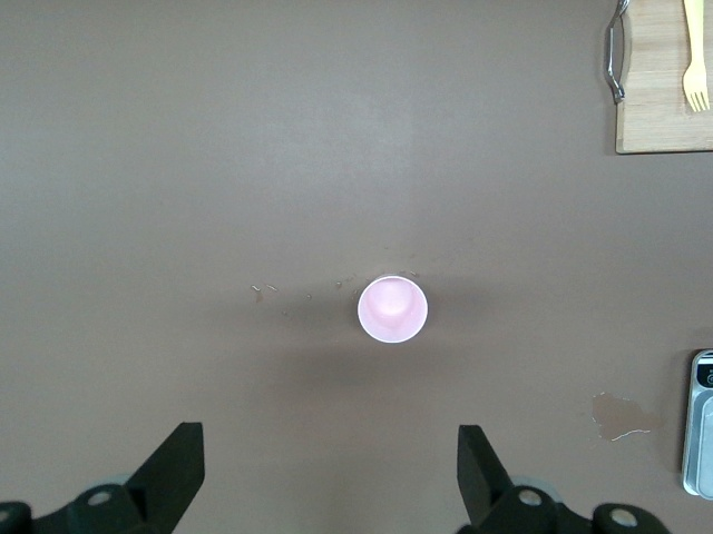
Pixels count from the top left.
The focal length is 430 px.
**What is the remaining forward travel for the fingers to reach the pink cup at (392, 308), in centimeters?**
Still 37.5 cm.

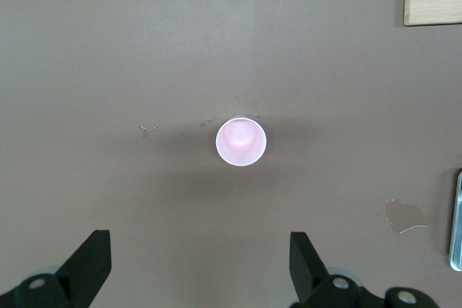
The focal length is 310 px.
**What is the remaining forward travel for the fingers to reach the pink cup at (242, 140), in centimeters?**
Still 36.3 cm.

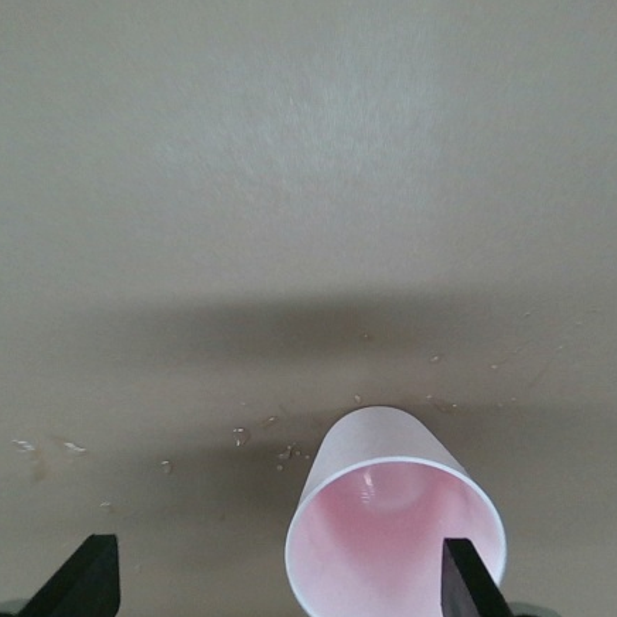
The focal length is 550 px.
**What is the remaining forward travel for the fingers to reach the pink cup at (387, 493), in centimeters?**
Still 10.5 cm.

